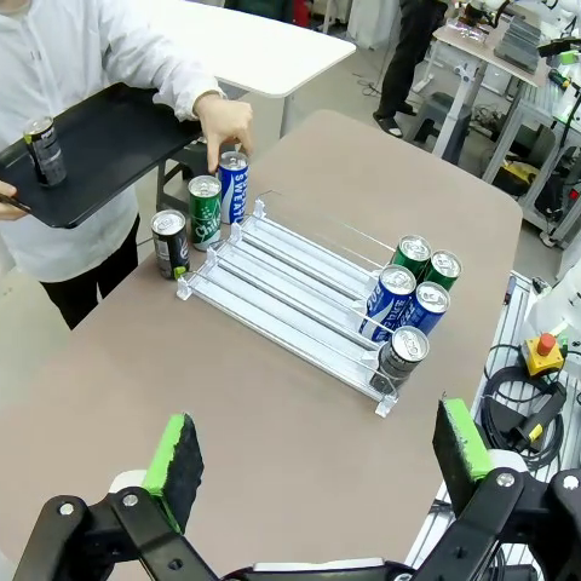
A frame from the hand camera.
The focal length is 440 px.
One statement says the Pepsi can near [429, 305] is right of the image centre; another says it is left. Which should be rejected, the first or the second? The second.
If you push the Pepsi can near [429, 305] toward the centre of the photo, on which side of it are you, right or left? Right.
